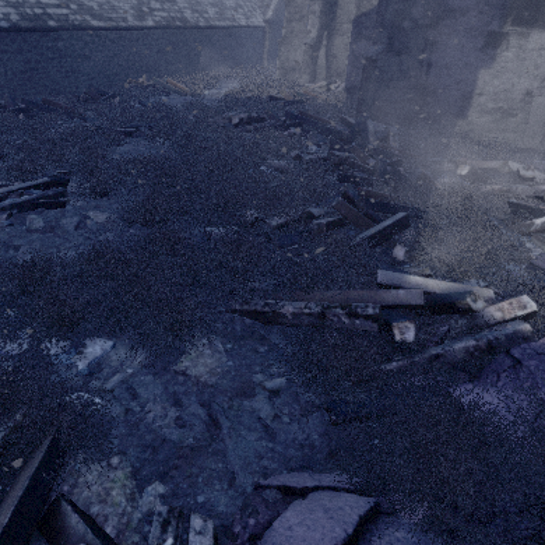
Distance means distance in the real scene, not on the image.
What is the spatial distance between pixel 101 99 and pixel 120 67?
4.66 m

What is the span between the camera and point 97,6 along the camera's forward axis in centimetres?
1678

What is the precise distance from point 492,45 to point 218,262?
1005 centimetres

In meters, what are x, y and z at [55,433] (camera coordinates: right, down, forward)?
(-1.57, 1.14, 3.21)

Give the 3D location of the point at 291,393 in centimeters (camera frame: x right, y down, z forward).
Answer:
(12, 98, 403)

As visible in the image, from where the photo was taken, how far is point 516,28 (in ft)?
37.2

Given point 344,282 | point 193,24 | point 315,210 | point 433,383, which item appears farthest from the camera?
point 193,24

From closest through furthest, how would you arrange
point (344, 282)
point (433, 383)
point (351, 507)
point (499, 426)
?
point (351, 507), point (499, 426), point (433, 383), point (344, 282)

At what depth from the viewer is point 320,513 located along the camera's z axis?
9.49ft

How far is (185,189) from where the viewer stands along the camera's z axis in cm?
721

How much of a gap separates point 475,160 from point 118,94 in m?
12.9

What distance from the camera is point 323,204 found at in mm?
7141

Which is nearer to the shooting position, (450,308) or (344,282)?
(450,308)

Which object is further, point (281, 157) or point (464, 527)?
point (281, 157)

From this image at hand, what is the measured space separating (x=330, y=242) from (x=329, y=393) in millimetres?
2281

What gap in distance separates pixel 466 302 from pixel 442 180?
534 centimetres

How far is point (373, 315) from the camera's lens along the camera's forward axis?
427 cm

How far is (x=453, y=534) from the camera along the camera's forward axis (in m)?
3.08

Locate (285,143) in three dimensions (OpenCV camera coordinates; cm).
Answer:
(29, -318, 1064)

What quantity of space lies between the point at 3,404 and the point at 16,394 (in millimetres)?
129

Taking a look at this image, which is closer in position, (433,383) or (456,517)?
(456,517)

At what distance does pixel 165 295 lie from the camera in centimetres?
467

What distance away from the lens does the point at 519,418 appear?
353 centimetres
